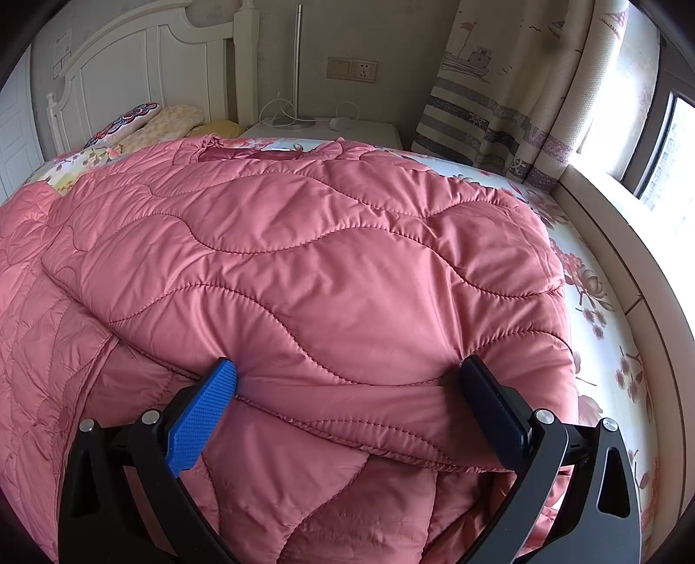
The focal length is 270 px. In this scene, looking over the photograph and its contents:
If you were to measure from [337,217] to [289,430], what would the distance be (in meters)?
0.101

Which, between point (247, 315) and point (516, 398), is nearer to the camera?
point (516, 398)

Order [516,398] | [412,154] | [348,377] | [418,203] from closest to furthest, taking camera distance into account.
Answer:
[516,398]
[348,377]
[418,203]
[412,154]

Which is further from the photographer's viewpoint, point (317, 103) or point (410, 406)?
point (317, 103)

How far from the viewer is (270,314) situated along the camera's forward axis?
0.104m

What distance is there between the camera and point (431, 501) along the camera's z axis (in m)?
0.073

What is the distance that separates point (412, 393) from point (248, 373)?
0.065m

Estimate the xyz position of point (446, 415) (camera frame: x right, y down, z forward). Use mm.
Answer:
(37, 49, 89)

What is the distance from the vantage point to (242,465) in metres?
0.078

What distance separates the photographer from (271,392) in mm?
95

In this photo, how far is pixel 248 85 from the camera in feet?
2.368

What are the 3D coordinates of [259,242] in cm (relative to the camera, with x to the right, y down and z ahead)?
(-4.3, -2.1, 12.2)

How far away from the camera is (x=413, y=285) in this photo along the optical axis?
0.367 feet

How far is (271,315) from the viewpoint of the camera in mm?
104

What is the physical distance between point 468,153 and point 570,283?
0.528 meters

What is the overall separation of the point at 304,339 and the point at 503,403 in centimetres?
7.6

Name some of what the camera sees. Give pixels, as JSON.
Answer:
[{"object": "floral bed", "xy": [608, 347]}]

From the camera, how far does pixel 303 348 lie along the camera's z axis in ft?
0.327
